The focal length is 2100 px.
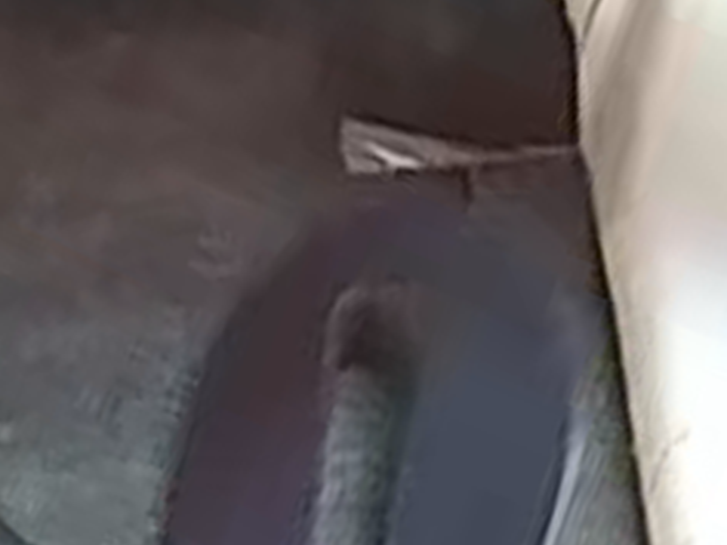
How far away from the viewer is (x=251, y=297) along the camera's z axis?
47.5cm

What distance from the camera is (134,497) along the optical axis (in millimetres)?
443

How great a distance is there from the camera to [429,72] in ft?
1.689

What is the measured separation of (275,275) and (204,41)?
72mm

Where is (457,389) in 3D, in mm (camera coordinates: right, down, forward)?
(20, 26, 464)

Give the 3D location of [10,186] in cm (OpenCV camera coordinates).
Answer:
(-8.2, -2.0, 48.4)

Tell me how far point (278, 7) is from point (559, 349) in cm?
12.1

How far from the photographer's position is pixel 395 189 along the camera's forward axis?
0.492 m

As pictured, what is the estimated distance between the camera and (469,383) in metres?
0.464

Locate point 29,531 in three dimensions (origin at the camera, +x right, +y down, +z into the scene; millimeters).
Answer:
(-69, 54, 430)

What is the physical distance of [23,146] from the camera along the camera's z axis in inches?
19.29

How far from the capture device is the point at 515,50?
0.522m

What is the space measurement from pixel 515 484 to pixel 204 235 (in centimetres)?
9.2

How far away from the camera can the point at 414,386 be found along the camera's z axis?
0.466 m

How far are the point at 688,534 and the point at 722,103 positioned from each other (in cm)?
10.0

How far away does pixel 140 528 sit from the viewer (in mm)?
438

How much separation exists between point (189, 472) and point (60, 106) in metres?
0.101

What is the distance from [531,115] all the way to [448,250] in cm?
5.0
